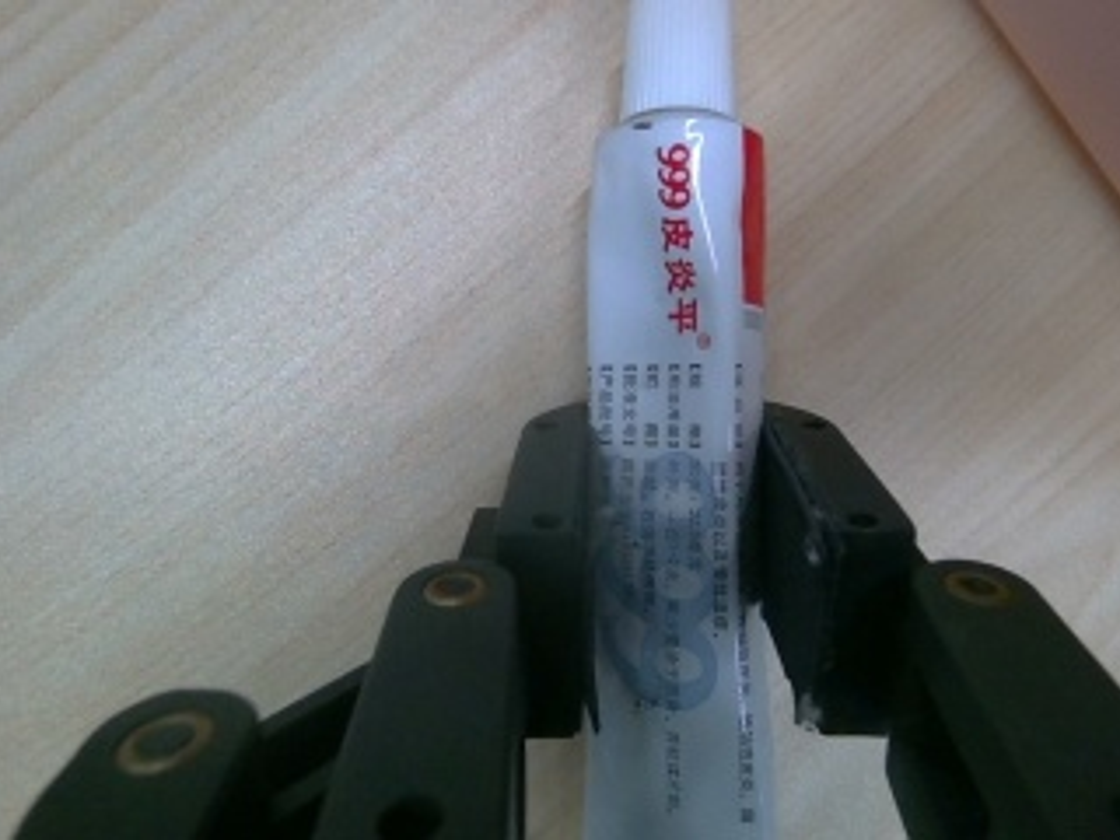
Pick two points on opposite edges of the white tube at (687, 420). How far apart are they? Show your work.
Actual size ≈ 1.9 cm
Endpoints: (593, 420), (757, 420)
Size in pixels = 757 − 593 = 164 px
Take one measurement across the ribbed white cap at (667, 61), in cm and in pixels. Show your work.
Actual size ≈ 1.2 cm
Endpoints: (628, 61), (729, 61)
Size in pixels = 729 − 628 = 101 px
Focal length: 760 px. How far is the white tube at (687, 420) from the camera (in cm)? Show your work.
Distance from the camera = focal length × actual size ÷ size in pixels = 760 × 1.9 ÷ 164 = 8.8 cm
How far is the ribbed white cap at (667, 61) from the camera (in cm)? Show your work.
Distance from the camera = focal length × actual size ÷ size in pixels = 760 × 1.2 ÷ 101 = 9.0 cm
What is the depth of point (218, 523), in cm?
10.4
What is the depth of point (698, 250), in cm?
8.5
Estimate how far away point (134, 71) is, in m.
0.098
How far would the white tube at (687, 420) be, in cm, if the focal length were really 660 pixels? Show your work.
Distance from the camera = focal length × actual size ÷ size in pixels = 660 × 1.9 ÷ 164 = 7.6 cm
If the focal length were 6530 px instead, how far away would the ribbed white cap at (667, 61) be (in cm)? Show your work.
Distance from the camera = focal length × actual size ÷ size in pixels = 6530 × 1.2 ÷ 101 = 77.6 cm
